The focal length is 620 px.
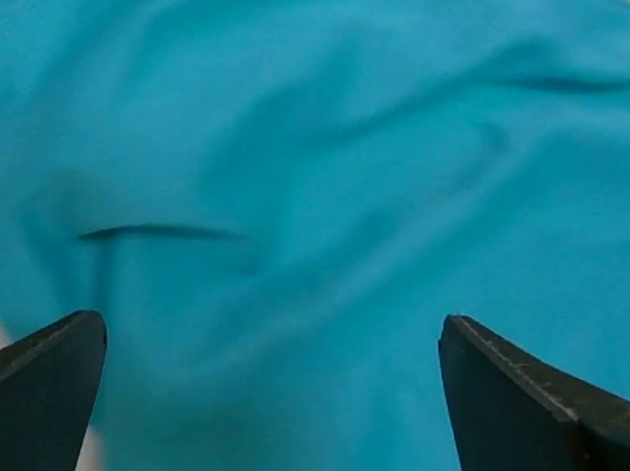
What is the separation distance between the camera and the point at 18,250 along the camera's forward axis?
0.182 meters

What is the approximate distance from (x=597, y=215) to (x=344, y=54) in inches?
5.13

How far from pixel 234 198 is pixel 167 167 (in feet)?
0.080

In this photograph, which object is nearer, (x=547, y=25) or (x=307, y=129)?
(x=307, y=129)

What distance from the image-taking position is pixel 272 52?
0.207 meters

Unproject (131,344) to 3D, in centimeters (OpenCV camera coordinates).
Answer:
(-5.9, 3.5, 19.5)

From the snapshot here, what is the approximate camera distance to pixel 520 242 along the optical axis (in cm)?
24.9

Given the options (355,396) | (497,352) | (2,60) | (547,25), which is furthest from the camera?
(547,25)

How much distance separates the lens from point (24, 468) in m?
0.105

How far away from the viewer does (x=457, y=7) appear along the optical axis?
234 millimetres

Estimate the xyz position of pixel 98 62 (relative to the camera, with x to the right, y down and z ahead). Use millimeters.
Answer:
(-66, -53, 187)

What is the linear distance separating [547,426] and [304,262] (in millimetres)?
134

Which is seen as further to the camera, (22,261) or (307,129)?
(307,129)

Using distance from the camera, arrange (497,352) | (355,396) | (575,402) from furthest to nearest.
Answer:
(355,396)
(497,352)
(575,402)

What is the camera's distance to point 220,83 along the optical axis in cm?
20.1

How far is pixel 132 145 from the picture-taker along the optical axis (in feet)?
0.630

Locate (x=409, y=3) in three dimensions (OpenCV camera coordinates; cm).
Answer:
(3.4, -8.3, 22.6)

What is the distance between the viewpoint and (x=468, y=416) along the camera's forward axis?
0.413 feet

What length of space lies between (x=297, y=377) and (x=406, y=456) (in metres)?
0.057

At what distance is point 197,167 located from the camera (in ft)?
0.655

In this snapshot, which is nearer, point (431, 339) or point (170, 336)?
point (170, 336)

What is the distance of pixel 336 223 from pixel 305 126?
0.035 m

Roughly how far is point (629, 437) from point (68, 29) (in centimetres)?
17.9
